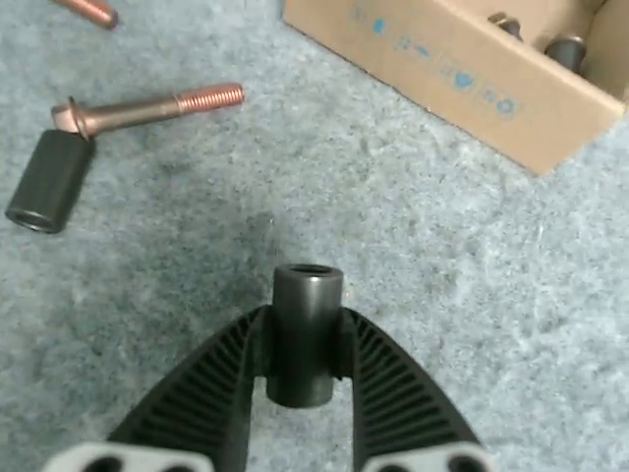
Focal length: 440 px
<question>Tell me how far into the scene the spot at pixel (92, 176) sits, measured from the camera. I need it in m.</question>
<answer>It's 0.168m away.</answer>
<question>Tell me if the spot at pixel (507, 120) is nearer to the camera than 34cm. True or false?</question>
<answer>true</answer>
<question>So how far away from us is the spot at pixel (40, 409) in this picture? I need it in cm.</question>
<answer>I'd say 13.7cm.</answer>
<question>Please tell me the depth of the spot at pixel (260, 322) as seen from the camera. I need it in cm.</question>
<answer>Looks like 11.5cm.</answer>
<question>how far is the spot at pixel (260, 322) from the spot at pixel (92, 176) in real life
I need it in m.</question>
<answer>roughly 0.100m</answer>
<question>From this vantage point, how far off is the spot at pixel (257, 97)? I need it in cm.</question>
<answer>Looks like 19.9cm.</answer>
